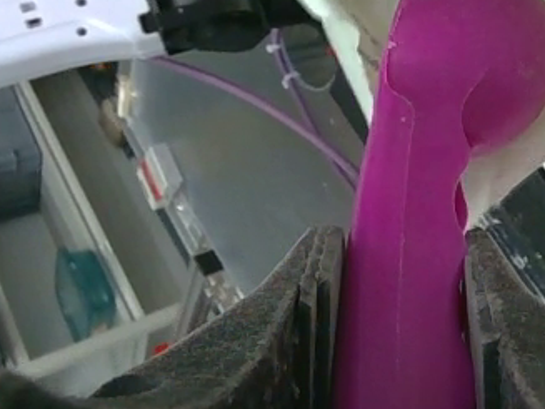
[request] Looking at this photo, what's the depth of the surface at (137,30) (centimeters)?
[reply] Approximately 47.9 cm.
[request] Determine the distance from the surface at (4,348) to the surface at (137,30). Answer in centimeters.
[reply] Approximately 174.6 cm.
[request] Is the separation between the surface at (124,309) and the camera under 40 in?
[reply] No.
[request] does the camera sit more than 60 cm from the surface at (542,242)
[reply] No.
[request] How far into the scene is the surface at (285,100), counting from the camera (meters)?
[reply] Approximately 0.666 m.
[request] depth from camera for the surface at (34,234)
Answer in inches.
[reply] Approximately 98.5 in.
